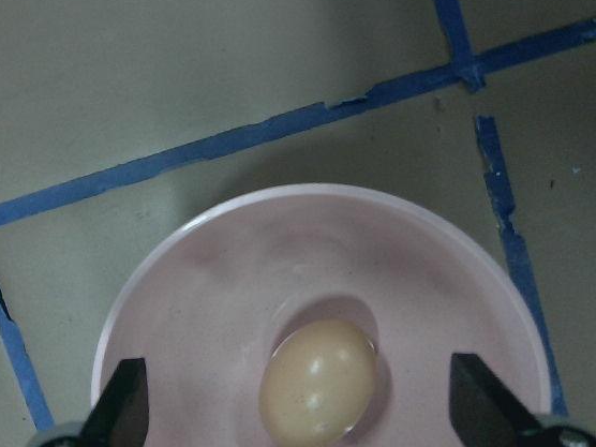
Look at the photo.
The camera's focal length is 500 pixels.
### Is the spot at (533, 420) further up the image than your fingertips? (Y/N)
N.

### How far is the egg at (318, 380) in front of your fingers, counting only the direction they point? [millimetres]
33 millimetres.

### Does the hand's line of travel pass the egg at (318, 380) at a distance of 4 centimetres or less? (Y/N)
Y.

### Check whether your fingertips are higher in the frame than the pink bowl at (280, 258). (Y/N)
N.

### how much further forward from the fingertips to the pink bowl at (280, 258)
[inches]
2.4 inches.

